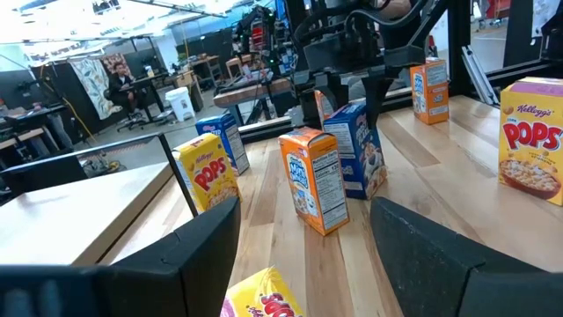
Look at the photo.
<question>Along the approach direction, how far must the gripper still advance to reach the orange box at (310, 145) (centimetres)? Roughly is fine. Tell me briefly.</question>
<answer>Approximately 21 centimetres.</answer>
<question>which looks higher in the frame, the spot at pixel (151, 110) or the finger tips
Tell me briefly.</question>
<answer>In the frame, the spot at pixel (151, 110) appears higher than the finger tips.</answer>
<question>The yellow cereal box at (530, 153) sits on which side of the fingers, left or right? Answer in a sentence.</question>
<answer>That's right.</answer>
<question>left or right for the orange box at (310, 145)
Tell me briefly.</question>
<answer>The orange box at (310, 145)? right.</answer>
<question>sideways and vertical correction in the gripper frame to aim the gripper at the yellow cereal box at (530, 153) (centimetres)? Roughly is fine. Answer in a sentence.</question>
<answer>Go 26 centimetres to the right and 4 centimetres down.</answer>
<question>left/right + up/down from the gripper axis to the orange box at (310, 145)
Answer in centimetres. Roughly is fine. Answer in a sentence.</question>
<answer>The alignment correction needed for the orange box at (310, 145) in the gripper frame is 2 centimetres to the right and 4 centimetres down.</answer>
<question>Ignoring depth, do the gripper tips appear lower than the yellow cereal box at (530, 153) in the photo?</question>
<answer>Yes.</answer>
